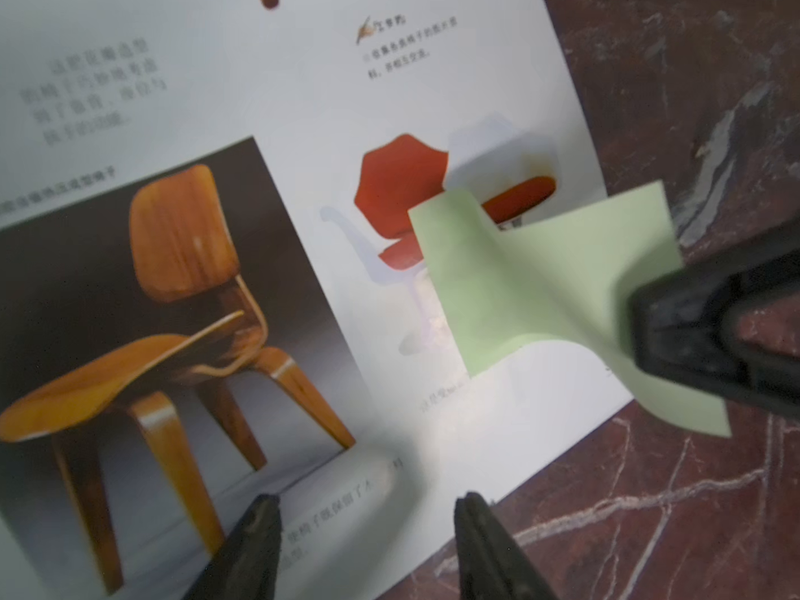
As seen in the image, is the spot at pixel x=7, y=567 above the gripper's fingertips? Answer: no
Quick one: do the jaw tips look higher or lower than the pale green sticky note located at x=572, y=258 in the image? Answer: lower
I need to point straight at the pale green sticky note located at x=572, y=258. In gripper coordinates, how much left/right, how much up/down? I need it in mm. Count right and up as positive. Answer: (45, 57)
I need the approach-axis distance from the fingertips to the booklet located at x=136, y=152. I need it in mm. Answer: 33
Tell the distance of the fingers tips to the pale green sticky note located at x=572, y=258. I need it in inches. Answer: 2.9
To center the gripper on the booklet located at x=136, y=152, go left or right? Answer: left
